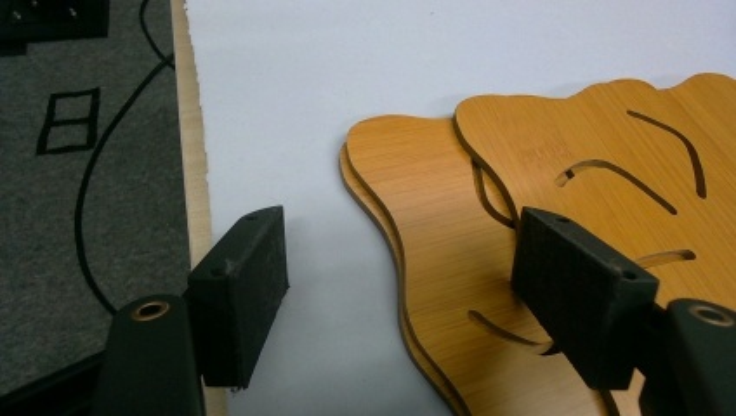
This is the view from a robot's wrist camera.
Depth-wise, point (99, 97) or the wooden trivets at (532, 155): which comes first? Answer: wooden trivets at (532, 155)
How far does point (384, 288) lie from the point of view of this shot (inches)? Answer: 4
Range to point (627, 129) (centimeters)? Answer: 14
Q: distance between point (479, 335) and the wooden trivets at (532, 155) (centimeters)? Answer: 6
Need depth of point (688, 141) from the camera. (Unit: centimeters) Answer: 14
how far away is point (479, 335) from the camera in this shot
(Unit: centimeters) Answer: 10
